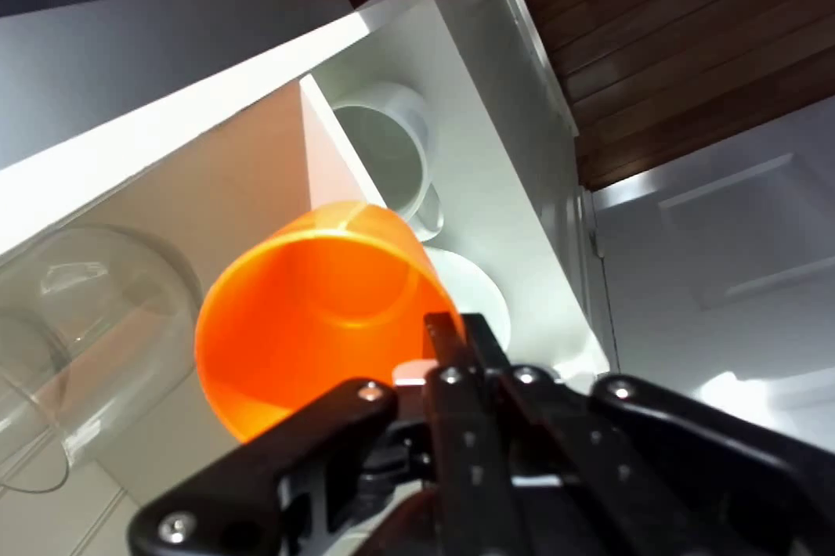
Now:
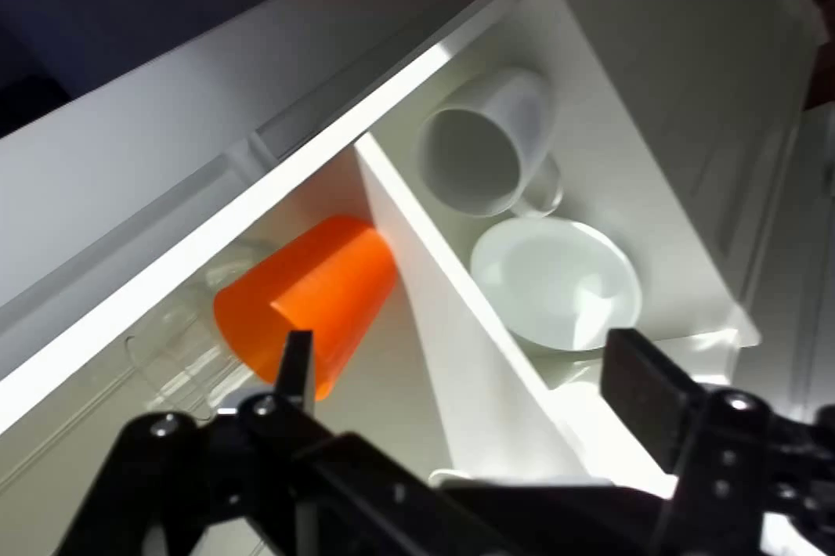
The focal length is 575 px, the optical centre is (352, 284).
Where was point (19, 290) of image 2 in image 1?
out of view
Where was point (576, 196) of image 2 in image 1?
[449, 228]
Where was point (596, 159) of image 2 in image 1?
[469, 188]
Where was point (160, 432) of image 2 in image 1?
on the gripper
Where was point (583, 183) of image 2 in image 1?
[456, 216]
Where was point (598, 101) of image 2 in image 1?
[473, 128]
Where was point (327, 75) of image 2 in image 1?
hidden
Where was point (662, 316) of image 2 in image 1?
[525, 351]
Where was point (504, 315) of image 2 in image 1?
hidden
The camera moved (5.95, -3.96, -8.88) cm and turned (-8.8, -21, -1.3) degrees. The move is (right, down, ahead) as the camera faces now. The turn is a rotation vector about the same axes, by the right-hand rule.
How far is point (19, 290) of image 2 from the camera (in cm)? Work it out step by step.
Same point in image 1: out of view, so can't triangulate
Depth ~ 47.4 cm
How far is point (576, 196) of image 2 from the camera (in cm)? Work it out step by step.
Same point in image 1: (449, 228)
Lens distortion: small
Without the rotation = (449, 228) rotated by (8.8, 21, 1.3) degrees = (702, 126)
Shift in x = 702 - 576 = 126 px
Pixels from centre = 702 - 352 = 350 px
Depth = (focal length * move right - pixels from centre * move ahead) / shift = (575 * 5.95 - 350 * (-8.88)) / 126 = (3421.25 - (-3108)) / 126 = 6529.25 / 126 = 51.8 cm
